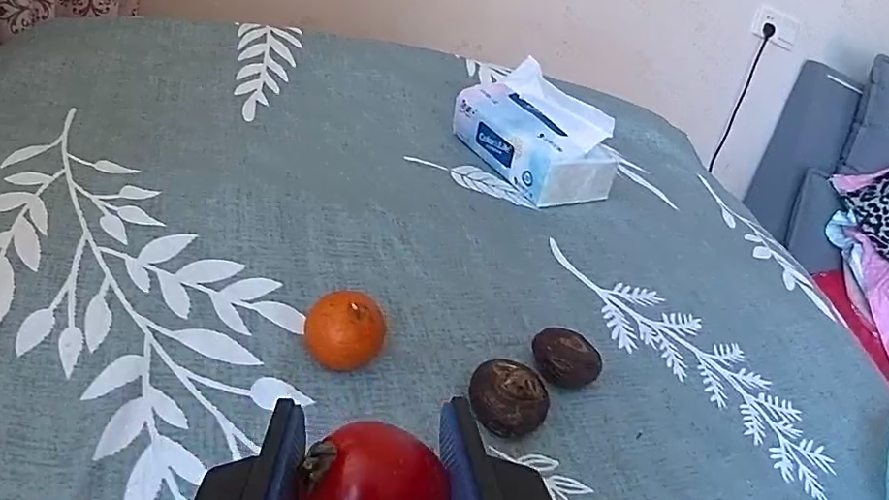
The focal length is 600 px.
<question>In the real world, how long is the tissue box at (510,133)?</question>
<answer>15.1 centimeters, roughly.</answer>
<question>Give an estimate of the distance between the dark brown fruit at (510,400) and the tissue box at (510,133).</question>
<answer>They're about 25.9 centimeters apart.</answer>
<question>checking depth order, the tissue box at (510,133) or the dark brown fruit at (510,400) nearer the camera?</question>
<answer>Pretty sure it's the dark brown fruit.</answer>
<question>What is the distance between the camera and the small red tomato at (375,487)?</question>
<answer>Its depth is about 10.0 centimeters.</answer>
